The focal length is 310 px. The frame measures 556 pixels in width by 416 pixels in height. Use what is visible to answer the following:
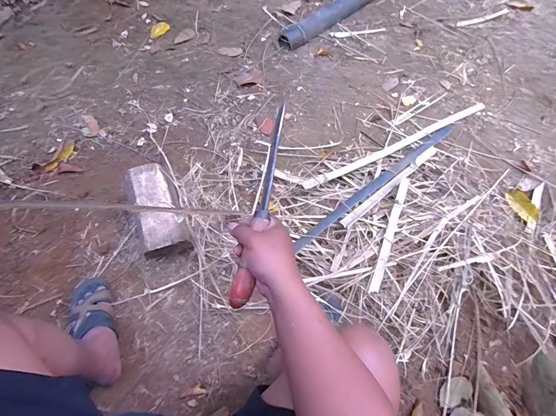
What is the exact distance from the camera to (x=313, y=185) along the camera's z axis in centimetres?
101.9

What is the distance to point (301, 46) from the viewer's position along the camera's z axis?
138.4 cm

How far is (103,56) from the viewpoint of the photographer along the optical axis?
1.315 meters

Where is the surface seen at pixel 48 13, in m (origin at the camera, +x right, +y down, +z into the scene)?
(-1.039, -0.883, 1.417)

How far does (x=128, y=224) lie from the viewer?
973mm

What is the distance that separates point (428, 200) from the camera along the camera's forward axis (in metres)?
1.003

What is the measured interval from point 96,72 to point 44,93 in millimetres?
205

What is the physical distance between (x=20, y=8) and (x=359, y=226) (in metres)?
1.840

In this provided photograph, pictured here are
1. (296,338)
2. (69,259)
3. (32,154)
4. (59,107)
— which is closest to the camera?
(296,338)

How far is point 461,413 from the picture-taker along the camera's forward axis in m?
0.825

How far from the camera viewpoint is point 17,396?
0.406m

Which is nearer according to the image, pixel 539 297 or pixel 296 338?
pixel 296 338

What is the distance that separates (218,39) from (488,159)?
1217mm

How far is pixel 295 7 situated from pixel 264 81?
0.533 m

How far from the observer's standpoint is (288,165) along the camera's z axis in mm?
1105

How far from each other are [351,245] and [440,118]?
2.249ft

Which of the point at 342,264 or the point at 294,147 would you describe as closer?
the point at 342,264

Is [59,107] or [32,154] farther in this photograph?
[59,107]

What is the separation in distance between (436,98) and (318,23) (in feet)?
2.030

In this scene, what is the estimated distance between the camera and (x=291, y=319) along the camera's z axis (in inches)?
14.67

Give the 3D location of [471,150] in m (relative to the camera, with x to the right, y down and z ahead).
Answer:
(0.736, -0.219, 1.193)

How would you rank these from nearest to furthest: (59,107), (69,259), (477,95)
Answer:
(69,259)
(59,107)
(477,95)

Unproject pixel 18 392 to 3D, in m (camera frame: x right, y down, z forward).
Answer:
(-0.341, 0.243, 0.413)
